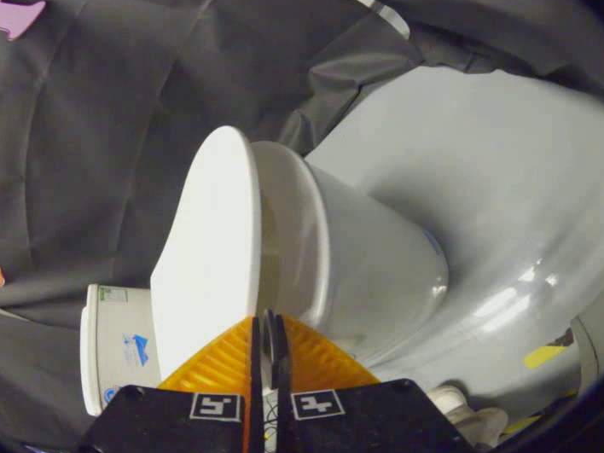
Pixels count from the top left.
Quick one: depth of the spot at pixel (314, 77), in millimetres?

690 millimetres

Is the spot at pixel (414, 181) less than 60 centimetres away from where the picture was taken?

Yes

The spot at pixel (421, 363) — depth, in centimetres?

36.2 centimetres

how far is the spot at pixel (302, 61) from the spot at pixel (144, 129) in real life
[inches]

20.6 inches

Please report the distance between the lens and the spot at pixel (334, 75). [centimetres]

66.6 centimetres

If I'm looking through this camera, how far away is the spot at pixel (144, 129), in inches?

26.5 inches

